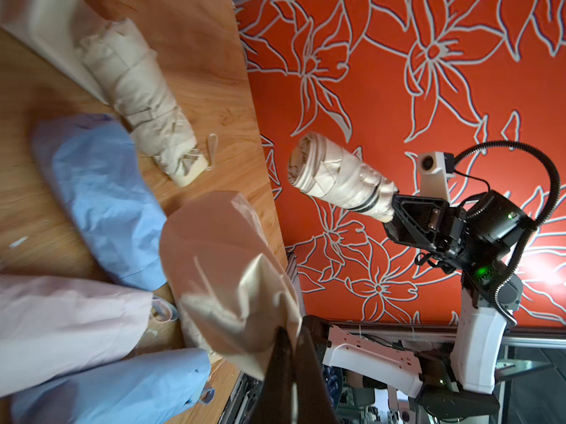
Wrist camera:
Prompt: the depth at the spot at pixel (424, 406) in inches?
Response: 18.3

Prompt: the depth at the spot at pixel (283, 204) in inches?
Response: 31.4

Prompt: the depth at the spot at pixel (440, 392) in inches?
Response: 17.7

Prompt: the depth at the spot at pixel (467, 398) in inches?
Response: 16.9

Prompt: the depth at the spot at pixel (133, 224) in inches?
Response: 9.1

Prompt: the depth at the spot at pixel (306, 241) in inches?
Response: 32.3

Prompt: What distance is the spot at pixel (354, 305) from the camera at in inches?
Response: 33.5

